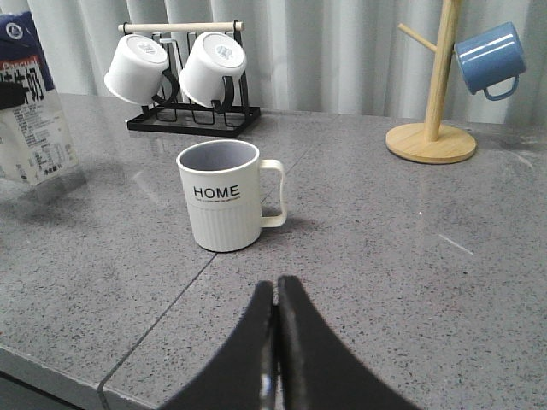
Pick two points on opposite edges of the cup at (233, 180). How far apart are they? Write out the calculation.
Actual size ≈ 11.4 cm
Opposite edges: (224, 139), (248, 245)
Size in pixels = sqrt((248 - 224)^2 + (245 - 139)^2) = 109 px
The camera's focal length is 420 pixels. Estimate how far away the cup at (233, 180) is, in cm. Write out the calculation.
Distance from the camera = focal length * actual size / size in pixels = 420 * 11.4 / 109 = 43.9 cm
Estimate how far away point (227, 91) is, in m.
0.647
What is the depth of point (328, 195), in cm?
53.3
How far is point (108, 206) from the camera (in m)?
0.540
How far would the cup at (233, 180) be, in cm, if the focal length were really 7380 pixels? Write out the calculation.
Distance from the camera = focal length * actual size / size in pixels = 7380 * 11.4 / 109 = 771.9 cm
